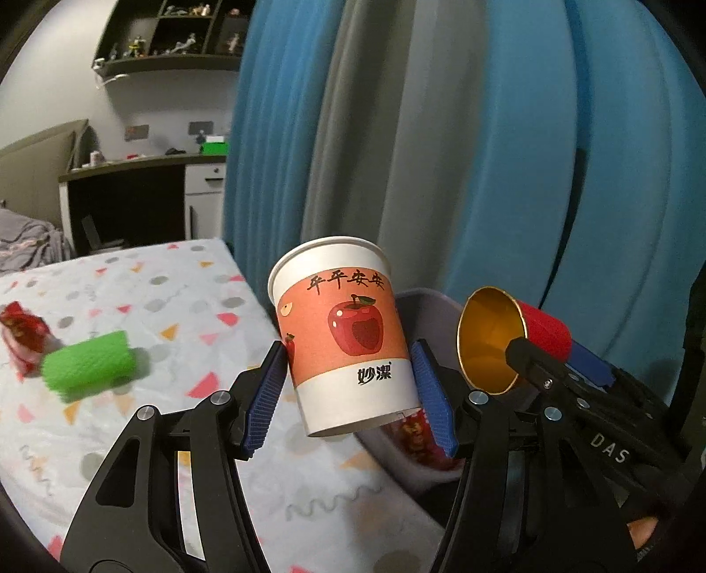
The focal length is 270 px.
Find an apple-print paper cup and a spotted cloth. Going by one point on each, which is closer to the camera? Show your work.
Apple-print paper cup: pixel (332, 295), depth ≈ 10.9 cm
Spotted cloth: pixel (324, 508), depth ≈ 13.6 cm
Depths: 10.9 < 13.6
Closer to the camera: apple-print paper cup
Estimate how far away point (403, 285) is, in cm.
40.3
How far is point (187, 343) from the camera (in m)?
0.254
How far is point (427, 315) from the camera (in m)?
0.391
